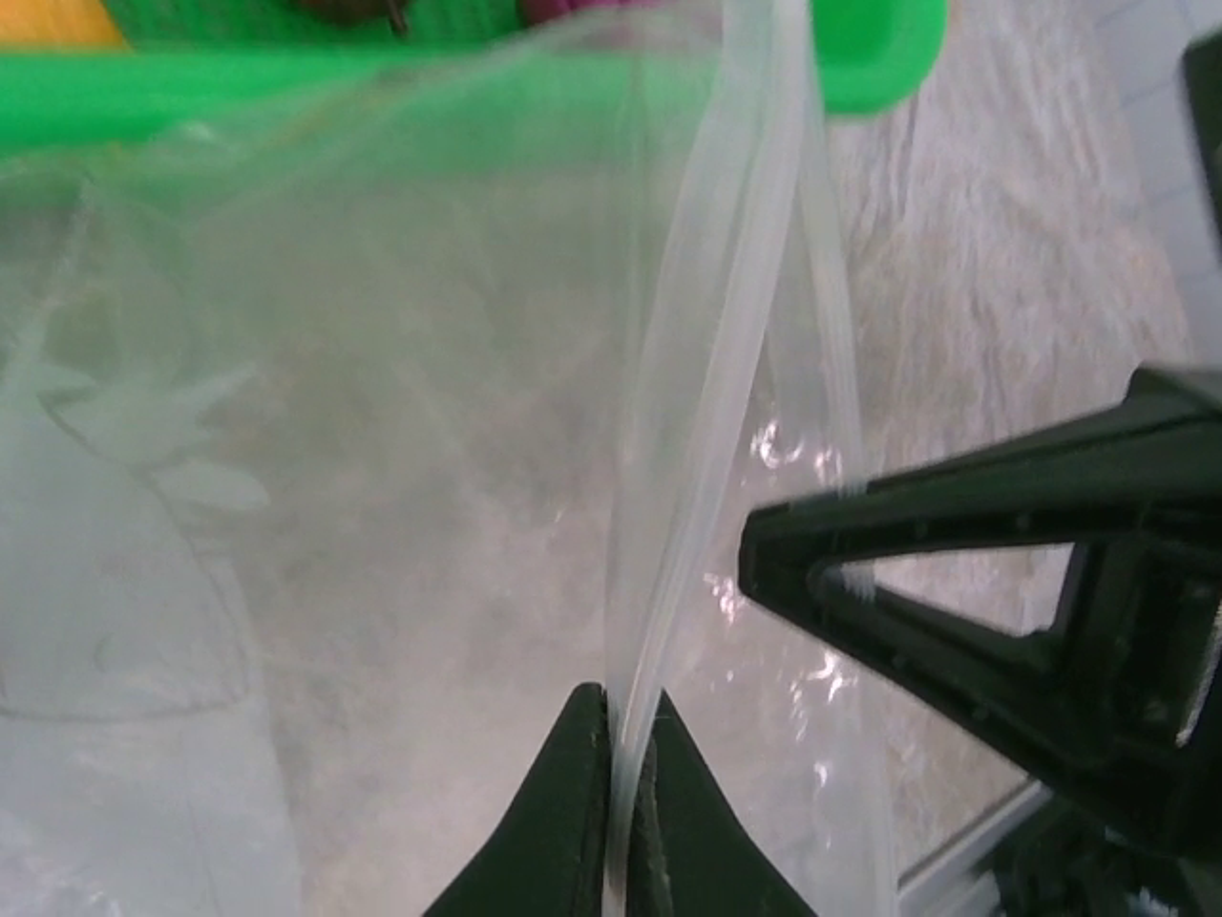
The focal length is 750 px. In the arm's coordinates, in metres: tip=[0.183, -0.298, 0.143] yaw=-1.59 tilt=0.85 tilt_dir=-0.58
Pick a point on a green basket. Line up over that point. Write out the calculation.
Green basket: pixel (210, 56)
Where the gripper would land: (369, 668)
Offset right in the image ≈ -0.055 m
Offset up in the image ≈ 0.105 m
Image right, in the arm's axes = (cos(yaw), sin(yaw)) = (cos(-1.59), sin(-1.59)) = (-0.019, -1.000)
Image up, in the arm's axes = (-sin(yaw), cos(yaw)) = (1.000, -0.019)
Move = offset right × image right + offset up × image up = -0.055 × (-0.019, -1.000) + 0.105 × (1.000, -0.019) = (0.106, 0.053) m
Target = tip + move = (0.183, -0.298) + (0.106, 0.053) = (0.289, -0.245) m
Length of the move = √(0.106² + 0.053²) = 0.119 m
Lined up to begin with (within 0.02 m)? 0.119 ≥ 0.02, so no
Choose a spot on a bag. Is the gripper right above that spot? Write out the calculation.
Bag: pixel (388, 390)
Where the gripper would land: (369, 668)
Offset right in the image ≈ 0.000 m
Offset up in the image ≈ 0.081 m
Image right, in the arm's axes = (cos(yaw), sin(yaw)) = (cos(-1.59), sin(-1.59)) = (-0.019, -1.000)
Image up, in the arm's axes = (-sin(yaw), cos(yaw)) = (1.000, -0.019)
Move = offset right × image right + offset up × image up = 0.000 × (-0.019, -1.000) + 0.081 × (1.000, -0.019) = (0.081, -0.002) m
Target = tip + move = (0.183, -0.298) + (0.081, -0.002) = (0.264, -0.300) m
Length of the move = √(0.081² + (-0.002)²) = 0.081 m
Lined up (within 0.02 m)? 0.081 ≥ 0.02, so no
